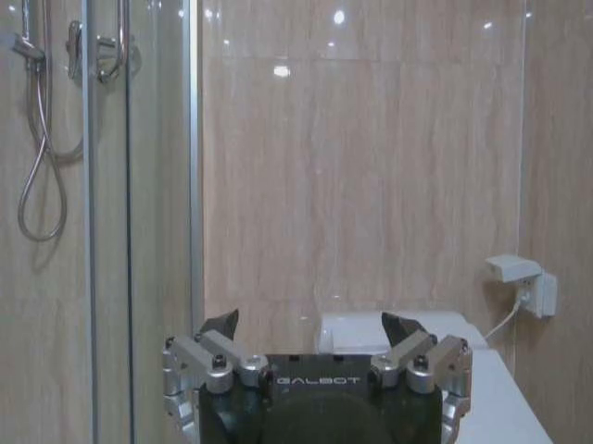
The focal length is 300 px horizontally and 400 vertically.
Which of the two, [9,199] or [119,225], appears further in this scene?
[9,199]

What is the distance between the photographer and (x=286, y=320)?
0.961 metres

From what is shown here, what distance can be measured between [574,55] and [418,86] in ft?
1.296

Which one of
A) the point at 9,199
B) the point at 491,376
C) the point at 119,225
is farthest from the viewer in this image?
the point at 9,199

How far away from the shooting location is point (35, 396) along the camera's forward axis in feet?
3.037

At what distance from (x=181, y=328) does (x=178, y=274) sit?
4.87 inches

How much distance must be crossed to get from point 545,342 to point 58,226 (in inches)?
59.51

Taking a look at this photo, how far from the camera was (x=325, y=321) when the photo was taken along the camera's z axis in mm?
856

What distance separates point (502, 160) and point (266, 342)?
901 mm

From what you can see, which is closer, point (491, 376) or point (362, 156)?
point (491, 376)

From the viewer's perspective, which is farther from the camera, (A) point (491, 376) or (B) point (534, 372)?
(B) point (534, 372)

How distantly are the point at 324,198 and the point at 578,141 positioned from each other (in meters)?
0.694

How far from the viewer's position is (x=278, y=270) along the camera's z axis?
0.961 m

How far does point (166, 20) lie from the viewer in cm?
86.9

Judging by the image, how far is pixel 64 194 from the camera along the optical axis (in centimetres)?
92.0

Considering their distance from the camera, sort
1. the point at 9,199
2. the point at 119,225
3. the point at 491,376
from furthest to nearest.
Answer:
the point at 9,199, the point at 491,376, the point at 119,225

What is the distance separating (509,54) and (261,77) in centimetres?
83.0

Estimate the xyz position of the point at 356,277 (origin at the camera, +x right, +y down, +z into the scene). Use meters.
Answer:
(0.183, 0.121, 0.965)

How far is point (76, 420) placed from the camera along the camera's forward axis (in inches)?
35.78

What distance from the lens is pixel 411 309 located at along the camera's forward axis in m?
0.972

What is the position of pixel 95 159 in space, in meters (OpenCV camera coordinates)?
(-0.352, -0.090, 0.511)

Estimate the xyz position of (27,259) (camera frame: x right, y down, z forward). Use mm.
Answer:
(-843, 71, 917)

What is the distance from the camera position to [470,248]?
3.199 feet
